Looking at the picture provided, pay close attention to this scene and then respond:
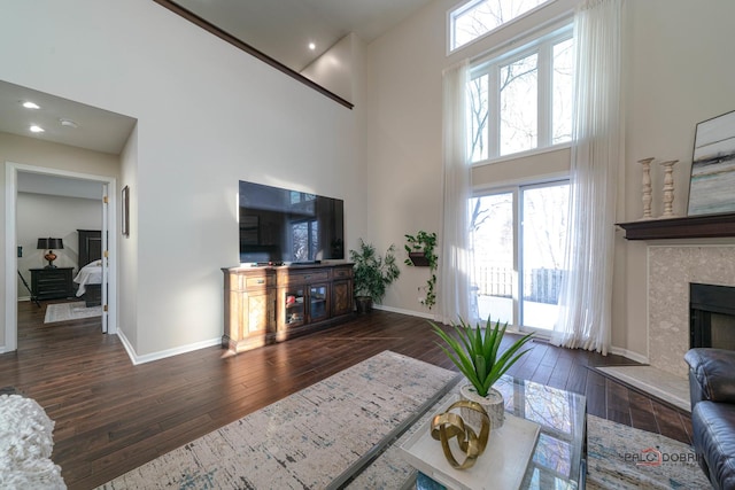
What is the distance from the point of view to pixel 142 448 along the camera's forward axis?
61.2 inches

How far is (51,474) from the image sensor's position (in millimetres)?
766

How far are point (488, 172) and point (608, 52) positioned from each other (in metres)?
1.63

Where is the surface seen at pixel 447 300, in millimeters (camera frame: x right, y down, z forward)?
(1182, 816, 4004)

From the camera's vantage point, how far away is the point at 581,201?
301 centimetres

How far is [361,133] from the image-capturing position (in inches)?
201

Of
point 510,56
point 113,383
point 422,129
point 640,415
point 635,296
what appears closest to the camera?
point 640,415

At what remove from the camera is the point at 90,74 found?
2.40m

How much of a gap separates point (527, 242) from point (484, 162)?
4.11ft

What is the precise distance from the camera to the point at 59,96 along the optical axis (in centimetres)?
228

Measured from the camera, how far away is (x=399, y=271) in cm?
475

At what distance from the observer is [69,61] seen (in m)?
2.31

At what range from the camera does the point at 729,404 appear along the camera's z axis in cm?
124

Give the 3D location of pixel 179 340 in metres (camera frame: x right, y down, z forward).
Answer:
(-2.01, 1.02, 2.89)

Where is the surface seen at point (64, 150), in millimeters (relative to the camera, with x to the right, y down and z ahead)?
(-3672, -1143, 3281)

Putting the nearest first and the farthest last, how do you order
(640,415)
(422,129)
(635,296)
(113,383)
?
1. (640,415)
2. (113,383)
3. (635,296)
4. (422,129)

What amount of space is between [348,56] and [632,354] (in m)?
5.97

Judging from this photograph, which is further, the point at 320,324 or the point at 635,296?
the point at 320,324

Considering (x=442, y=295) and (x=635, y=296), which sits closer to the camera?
(x=635, y=296)

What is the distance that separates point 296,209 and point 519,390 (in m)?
3.31

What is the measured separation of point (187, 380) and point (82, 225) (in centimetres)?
712

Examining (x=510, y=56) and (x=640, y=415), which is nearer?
(x=640, y=415)

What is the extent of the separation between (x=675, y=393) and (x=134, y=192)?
504cm
